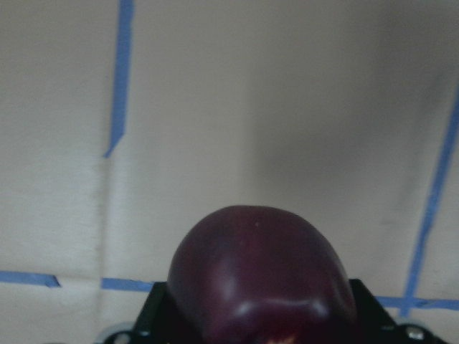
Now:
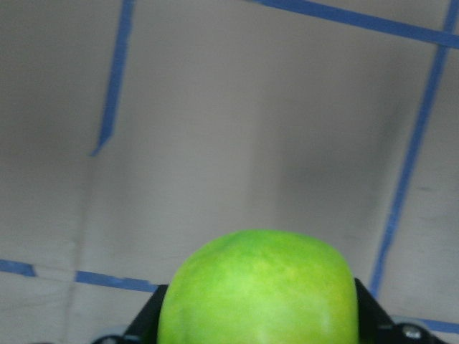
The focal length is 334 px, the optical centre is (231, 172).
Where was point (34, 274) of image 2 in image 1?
[59, 285]
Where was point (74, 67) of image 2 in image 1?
[75, 61]
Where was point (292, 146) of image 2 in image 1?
[322, 130]
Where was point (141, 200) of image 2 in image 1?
[162, 200]
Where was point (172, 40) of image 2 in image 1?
[181, 22]
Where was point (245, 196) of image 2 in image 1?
[273, 188]
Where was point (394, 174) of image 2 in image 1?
[434, 151]
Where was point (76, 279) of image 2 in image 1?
[102, 287]
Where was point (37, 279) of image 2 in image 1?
[62, 289]
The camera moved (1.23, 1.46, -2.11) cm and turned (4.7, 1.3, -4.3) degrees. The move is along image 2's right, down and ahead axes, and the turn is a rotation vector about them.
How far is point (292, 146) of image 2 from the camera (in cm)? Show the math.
Match in image 1: (322, 130)
Lens distortion: small
Without the rotation = (322, 130) rotated by (-4.7, -1.3, 4.3) degrees = (315, 164)
Shift in x = 315 - 292 = 23 px
Pixels from centre = 315 - 231 = 84 px
Depth = (focal length · move right - pixels from centre · move ahead) / shift = (334 · 1.23 - 84 · (-2.11)) / 23 = (410.82 - (-177.24)) / 23 = 588.06 / 23 = 25.6 cm
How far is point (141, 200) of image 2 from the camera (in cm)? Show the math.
Match in image 1: (162, 200)
Lens distortion: small
Without the rotation = (162, 200) rotated by (-4.7, -1.3, 4.3) degrees = (150, 222)
Shift in y = 222 - 200 = 22 px
Pixels from centre = 222 - 172 = 50 px
Depth = (focal length · move down - pixels from centre · move ahead) / shift = (334 · 1.46 - 50 · (-2.11)) / 22 = (487.64 - (-105.5)) / 22 = 593.14 / 22 = 27.0 cm
